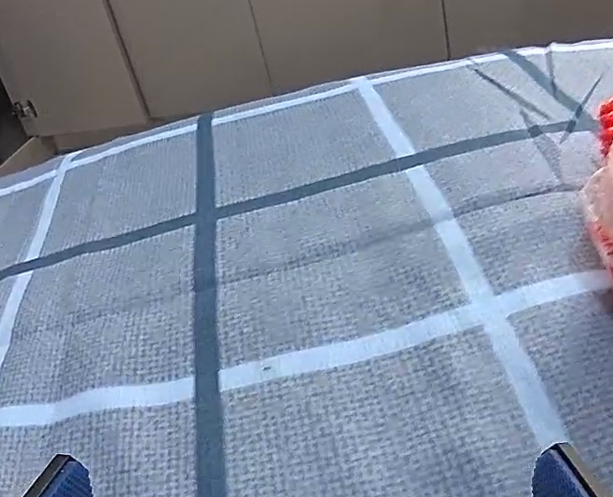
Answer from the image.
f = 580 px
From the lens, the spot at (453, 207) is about 247 mm away.
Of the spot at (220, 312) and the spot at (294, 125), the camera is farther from the spot at (294, 125).
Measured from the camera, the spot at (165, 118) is 1532 mm away.
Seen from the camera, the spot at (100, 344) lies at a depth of 229 mm.
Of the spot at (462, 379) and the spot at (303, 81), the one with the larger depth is the spot at (303, 81).
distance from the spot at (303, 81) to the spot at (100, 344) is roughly 1177 mm
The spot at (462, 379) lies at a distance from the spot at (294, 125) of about 206 mm.
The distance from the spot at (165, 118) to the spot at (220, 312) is 1403 mm.
